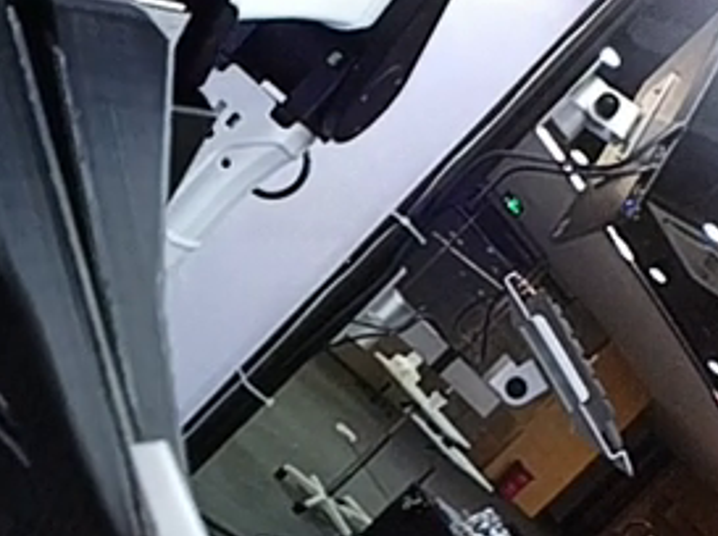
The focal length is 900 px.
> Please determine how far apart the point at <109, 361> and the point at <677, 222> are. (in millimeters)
5830
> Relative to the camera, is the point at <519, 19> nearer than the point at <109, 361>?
No
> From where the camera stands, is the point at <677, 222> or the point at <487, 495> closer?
point at <487, 495>
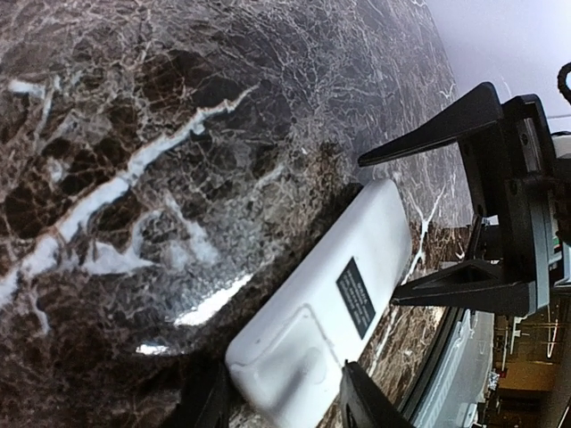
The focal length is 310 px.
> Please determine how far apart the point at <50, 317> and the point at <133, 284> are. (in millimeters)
26
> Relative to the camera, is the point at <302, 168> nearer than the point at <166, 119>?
No
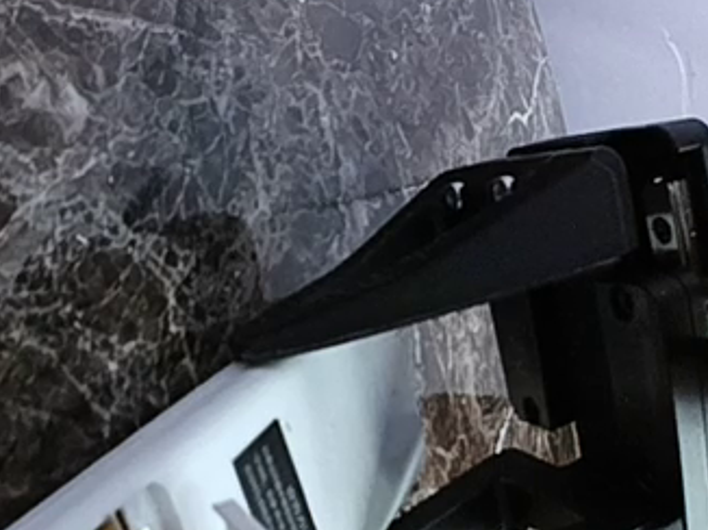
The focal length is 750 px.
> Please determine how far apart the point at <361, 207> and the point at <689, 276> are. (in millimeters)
102
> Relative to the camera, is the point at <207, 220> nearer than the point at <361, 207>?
Yes
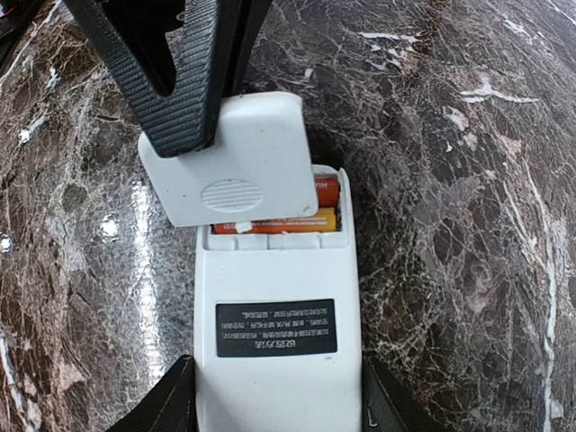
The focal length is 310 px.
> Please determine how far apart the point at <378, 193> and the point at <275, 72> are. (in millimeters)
84
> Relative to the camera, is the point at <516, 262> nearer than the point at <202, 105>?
No
